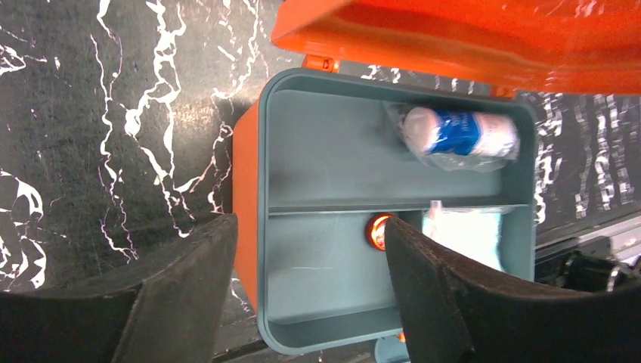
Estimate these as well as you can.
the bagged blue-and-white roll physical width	1.1 inches.
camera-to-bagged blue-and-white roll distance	8.4 inches.
